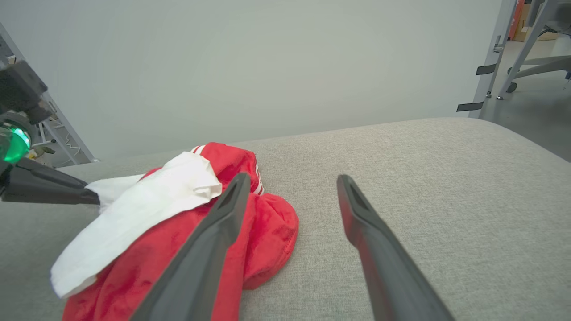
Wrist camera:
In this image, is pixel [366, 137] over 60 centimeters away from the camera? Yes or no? No
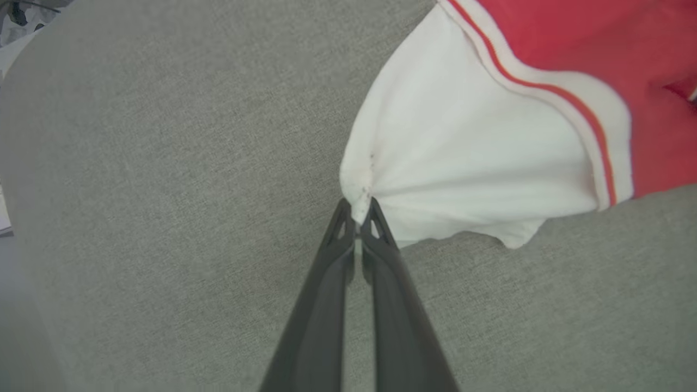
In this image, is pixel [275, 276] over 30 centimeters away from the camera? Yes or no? No
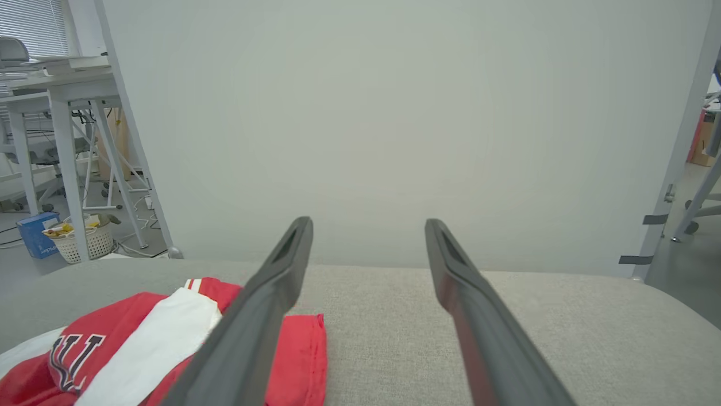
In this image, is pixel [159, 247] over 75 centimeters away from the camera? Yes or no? Yes
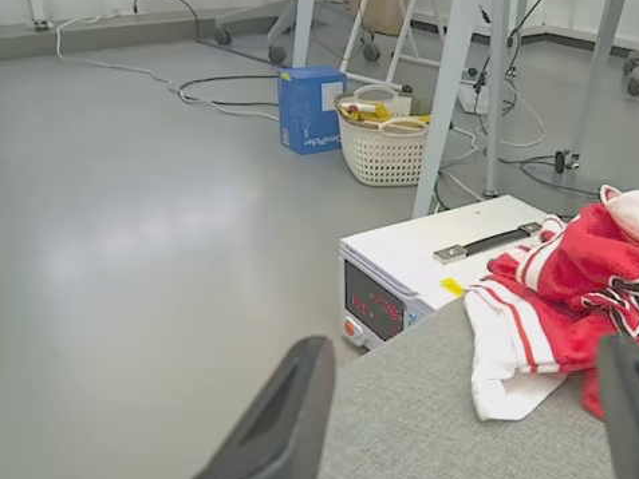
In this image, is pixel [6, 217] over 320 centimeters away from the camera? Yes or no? No
